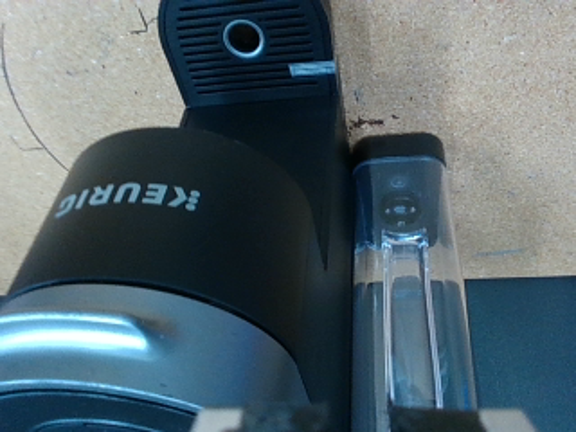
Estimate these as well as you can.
Query: Distance of the surface at column 44, row 224 from camera < 5 inches? Write 1 for yes and 0 for no.
Result: 0
Query: Which has more distance from the camera: the surface at column 474, row 234 or the surface at column 168, row 31? Reply in plain English.
Result: It would be the surface at column 474, row 234.
Query: In this image, which is closer: the surface at column 225, row 193 or the surface at column 2, row 153? Reply in plain English.
Result: The surface at column 225, row 193, I think.
Query: Guess how far the surface at column 157, row 85 is from the lens. (in inches) Reply in plain English.
Result: It's 17.8 inches away.
